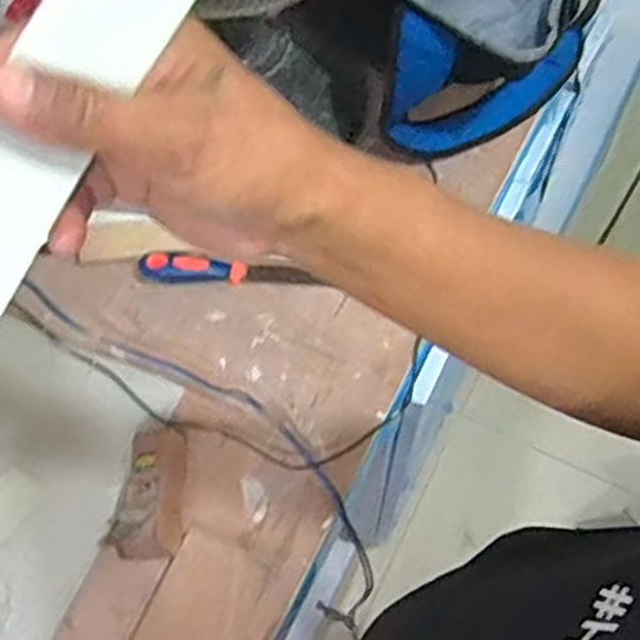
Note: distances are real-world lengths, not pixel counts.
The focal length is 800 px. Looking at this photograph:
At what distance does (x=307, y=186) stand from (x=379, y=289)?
0.215ft

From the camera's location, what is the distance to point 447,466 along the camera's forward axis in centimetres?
152.6

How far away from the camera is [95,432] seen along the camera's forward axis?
764 mm

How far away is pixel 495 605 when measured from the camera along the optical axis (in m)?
0.51

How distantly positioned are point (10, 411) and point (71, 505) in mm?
105

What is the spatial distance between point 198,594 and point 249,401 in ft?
0.57

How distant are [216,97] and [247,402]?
0.47 m

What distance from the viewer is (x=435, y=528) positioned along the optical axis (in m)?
1.52

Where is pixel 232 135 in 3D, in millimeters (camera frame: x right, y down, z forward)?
(-31, -65, 287)

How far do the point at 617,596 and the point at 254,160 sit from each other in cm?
20.7

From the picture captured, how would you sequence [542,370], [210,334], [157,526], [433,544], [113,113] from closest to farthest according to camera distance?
[113,113] < [542,370] < [157,526] < [210,334] < [433,544]

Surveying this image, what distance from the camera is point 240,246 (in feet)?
1.05

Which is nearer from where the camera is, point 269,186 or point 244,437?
point 269,186

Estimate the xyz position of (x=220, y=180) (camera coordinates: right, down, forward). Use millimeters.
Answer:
(-35, -49, 286)

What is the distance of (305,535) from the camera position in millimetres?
706

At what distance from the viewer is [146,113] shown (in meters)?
0.28

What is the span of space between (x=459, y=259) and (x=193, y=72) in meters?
0.13

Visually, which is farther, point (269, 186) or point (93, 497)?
point (93, 497)

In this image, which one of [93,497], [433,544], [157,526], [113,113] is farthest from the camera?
[433,544]

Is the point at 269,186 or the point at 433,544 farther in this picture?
the point at 433,544

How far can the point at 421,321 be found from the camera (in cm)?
36.2

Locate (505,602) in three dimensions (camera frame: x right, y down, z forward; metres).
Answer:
(0.121, 0.183, 0.511)

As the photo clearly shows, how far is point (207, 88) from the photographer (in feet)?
0.94
